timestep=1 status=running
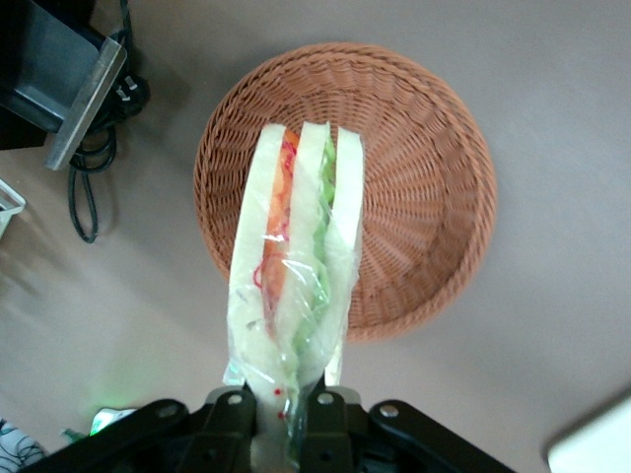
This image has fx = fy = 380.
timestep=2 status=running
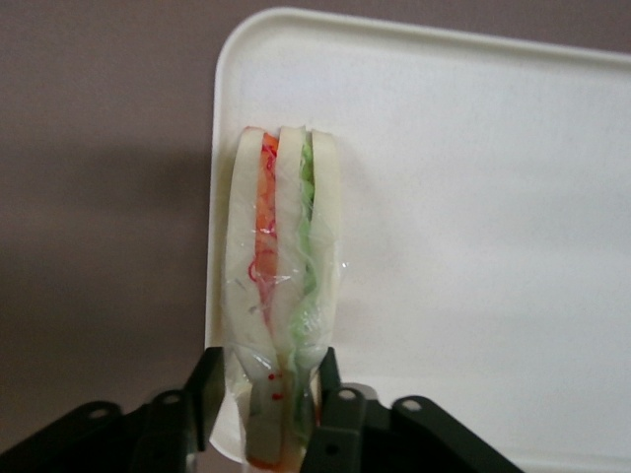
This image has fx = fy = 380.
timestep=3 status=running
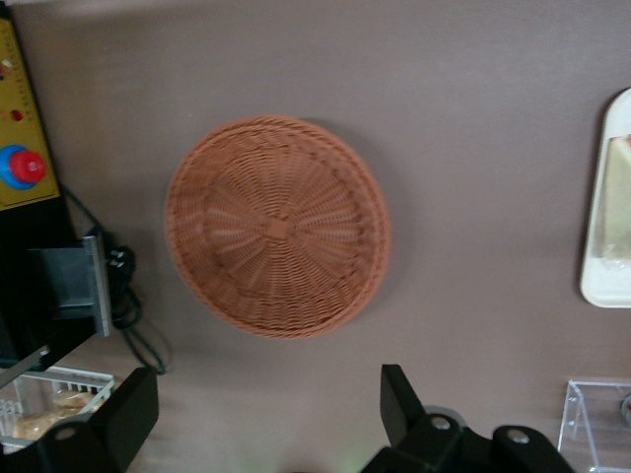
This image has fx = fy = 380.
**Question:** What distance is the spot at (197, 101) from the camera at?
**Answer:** 50.4 centimeters

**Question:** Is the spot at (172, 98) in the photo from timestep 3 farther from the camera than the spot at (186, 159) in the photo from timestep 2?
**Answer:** yep

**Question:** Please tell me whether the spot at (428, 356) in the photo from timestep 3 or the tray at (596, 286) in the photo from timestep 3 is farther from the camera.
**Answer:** the spot at (428, 356) in the photo from timestep 3

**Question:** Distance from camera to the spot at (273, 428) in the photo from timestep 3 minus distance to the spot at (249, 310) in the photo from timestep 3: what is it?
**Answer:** 10.9 centimeters

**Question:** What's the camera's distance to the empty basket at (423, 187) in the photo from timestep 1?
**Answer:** 38.3 centimeters

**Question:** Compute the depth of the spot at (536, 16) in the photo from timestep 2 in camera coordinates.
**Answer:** 19.5 centimeters

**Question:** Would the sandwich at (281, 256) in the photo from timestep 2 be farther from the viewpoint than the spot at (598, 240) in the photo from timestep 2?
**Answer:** nope

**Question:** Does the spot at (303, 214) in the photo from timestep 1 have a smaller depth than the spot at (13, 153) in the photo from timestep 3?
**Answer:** yep

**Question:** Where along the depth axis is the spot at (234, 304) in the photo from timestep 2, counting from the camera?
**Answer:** 13.8 centimeters

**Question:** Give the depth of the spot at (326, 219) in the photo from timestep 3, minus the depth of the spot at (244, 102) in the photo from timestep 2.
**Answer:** 30.8 centimeters

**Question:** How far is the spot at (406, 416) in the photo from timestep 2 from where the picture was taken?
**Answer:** 10.5 centimeters

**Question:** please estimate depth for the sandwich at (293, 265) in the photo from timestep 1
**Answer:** 13.0 centimeters

